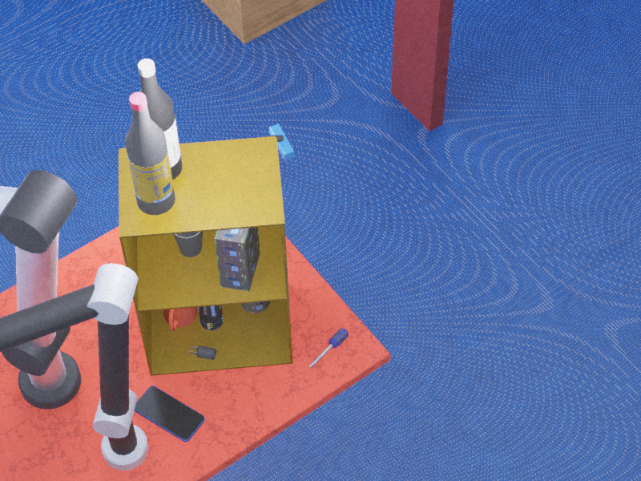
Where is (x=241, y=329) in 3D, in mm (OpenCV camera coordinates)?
(-180, 204, 3199)

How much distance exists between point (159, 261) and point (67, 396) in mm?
376

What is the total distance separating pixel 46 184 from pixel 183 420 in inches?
30.22

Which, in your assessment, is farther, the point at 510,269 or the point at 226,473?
the point at 510,269

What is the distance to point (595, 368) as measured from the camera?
414.4 cm

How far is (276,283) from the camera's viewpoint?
2952 millimetres

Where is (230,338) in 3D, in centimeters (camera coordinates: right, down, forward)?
(-20.5, 22.3, 318.5)

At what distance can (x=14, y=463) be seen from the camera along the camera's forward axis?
3016mm

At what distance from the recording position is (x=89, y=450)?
3.03 m

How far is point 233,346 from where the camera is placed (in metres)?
3.17

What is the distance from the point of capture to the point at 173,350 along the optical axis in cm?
316.9

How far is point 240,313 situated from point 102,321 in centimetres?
74.3

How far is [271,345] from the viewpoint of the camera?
3.17 meters

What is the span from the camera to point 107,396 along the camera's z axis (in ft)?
9.11

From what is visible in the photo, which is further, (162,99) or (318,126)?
(318,126)

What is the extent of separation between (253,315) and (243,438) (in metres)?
0.31

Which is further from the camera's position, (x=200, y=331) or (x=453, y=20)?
(x=453, y=20)
